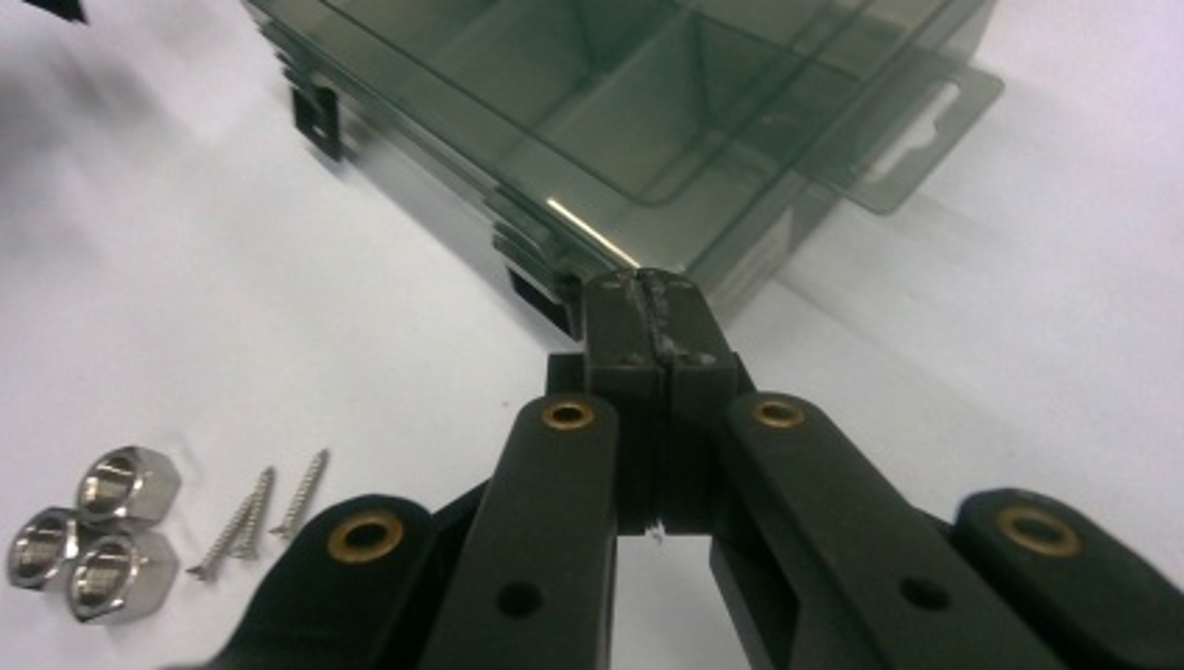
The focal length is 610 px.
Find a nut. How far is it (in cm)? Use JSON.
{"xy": [124, 570], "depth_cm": 15.0}
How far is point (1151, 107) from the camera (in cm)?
15.3
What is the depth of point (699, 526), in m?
0.084
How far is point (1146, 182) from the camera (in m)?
0.145
